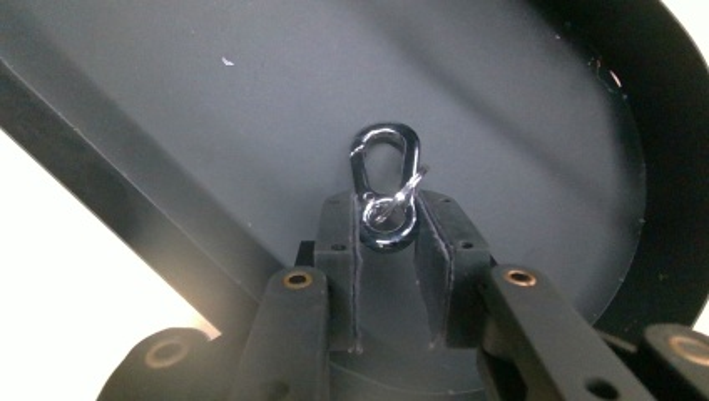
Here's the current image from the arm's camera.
Grasp planning: width of the small silver carabiner, in cm? Roughly is fine. Just the number. -> 2
Distance of the small silver carabiner from the lens, in cm? Roughly is fine. Just the number. -> 10
